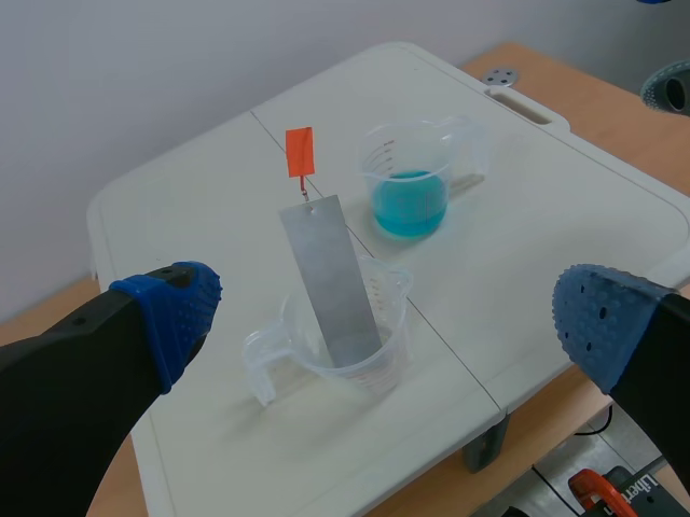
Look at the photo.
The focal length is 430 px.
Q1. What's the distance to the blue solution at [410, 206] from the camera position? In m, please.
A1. about 0.418 m

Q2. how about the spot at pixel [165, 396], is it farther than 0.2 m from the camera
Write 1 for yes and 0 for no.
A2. 1

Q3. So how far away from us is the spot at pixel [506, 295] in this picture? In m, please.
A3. about 0.384 m

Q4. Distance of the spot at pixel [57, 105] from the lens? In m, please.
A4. about 0.648 m

